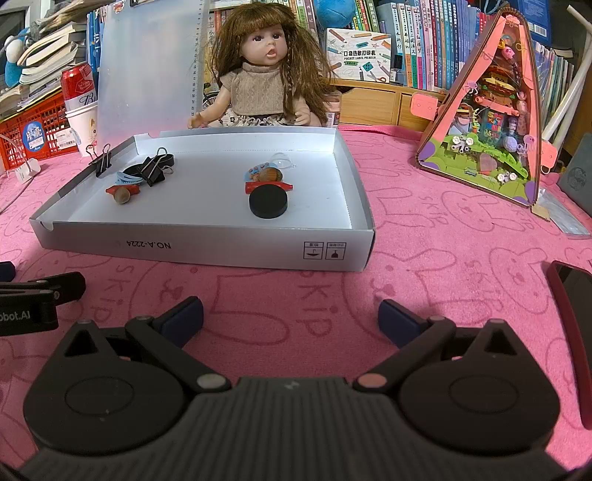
Prompt: In terms of depth, which comes first from the camera: the surface at x=164, y=296 or the surface at x=499, y=246?
Response: the surface at x=164, y=296

Prompt: How much distance separates the camera from the surface at x=104, y=277? No need to be exact.
Response: 17 centimetres

Prompt: So how far away from us is the surface at x=244, y=387 in this picture? No need to be exact.
Response: 5 centimetres

Prompt: Let me know the depth of the surface at x=188, y=147. No need to be exact.
Response: 35 centimetres

Prompt: What depth does the camera see the surface at x=472, y=249 at? No need to be exact.
Response: 21 centimetres

